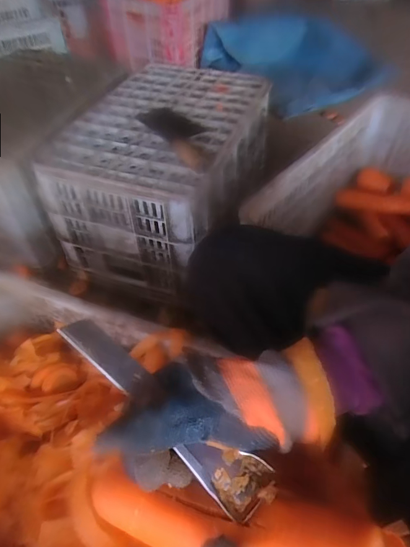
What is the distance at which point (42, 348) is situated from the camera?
1.672 ft

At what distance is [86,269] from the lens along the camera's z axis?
839 millimetres

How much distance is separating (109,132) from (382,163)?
605 mm

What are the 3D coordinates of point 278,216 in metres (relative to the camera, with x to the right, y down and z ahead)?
(0.131, -0.101, 0.679)

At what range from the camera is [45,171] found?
66.3cm

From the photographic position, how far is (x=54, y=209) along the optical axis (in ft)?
2.496

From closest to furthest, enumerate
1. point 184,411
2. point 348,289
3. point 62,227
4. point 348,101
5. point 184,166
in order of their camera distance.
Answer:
point 184,411 → point 348,289 → point 184,166 → point 62,227 → point 348,101

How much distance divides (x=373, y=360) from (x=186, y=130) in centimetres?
57.9

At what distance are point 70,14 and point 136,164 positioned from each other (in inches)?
56.52

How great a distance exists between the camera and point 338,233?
2.813 feet

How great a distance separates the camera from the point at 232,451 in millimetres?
242

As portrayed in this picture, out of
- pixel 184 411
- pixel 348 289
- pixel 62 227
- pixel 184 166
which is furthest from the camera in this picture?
pixel 62 227

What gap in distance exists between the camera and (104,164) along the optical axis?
0.679 metres

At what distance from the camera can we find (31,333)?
0.573 m

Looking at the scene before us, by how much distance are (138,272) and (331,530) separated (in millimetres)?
644

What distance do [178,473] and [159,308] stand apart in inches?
23.14

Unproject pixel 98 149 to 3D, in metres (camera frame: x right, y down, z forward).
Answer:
(-0.200, -0.233, 0.712)

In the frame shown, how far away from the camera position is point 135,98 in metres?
0.839

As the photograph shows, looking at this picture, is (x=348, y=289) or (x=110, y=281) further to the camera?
(x=110, y=281)

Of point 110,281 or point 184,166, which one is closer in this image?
point 184,166

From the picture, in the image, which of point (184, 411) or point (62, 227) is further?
point (62, 227)

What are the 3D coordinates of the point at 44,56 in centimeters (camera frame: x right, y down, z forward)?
(-41.8, -56.7, 99.2)

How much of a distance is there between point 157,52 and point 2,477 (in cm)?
163.0
